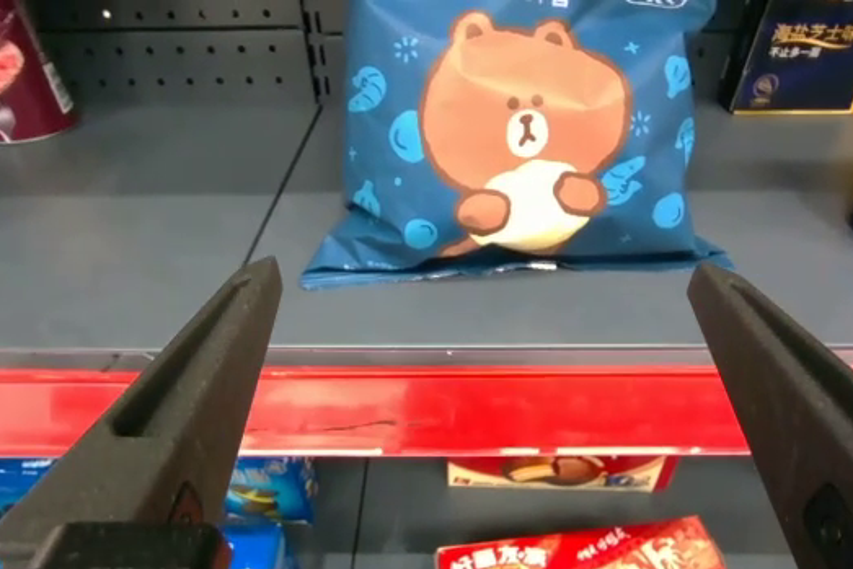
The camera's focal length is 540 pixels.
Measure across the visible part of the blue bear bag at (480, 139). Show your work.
Real size ≈ 15.7 cm
Edges: (346, 144), (694, 132)
Size in the image = √((694 − 346)² + (144 − 132)²) = 348 px
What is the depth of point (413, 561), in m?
0.557
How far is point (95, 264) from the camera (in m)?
0.276
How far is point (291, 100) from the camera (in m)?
0.436
